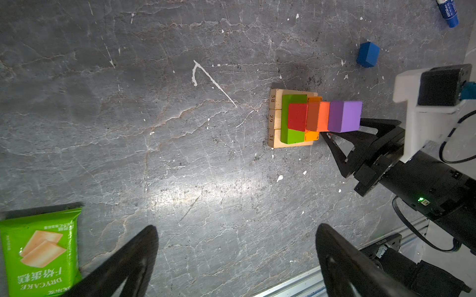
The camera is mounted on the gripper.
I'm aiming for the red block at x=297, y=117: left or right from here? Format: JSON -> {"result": "right"}
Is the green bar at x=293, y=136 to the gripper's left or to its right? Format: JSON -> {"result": "right"}
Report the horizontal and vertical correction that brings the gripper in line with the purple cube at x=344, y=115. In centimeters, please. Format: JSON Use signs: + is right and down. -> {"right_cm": 10.7, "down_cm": -3.4}
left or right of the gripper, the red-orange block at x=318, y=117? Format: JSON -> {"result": "right"}
